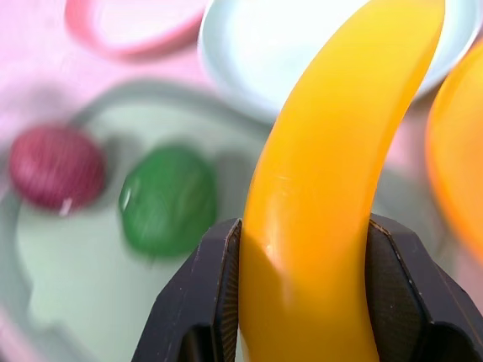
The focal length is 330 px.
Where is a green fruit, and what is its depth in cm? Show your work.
Location: (167, 202)
Opposite edges: (167, 146), (167, 257)
Size in pixels = 257 - 146 = 111 px
Real size ≈ 6.3 cm
Depth = focal length · real size / size in pixels = 330 · 6.3 / 111 = 18.7 cm
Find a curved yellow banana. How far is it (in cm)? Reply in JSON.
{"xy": [309, 345], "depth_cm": 7.4}
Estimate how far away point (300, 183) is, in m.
0.084
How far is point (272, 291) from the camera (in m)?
0.077
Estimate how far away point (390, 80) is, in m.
0.095
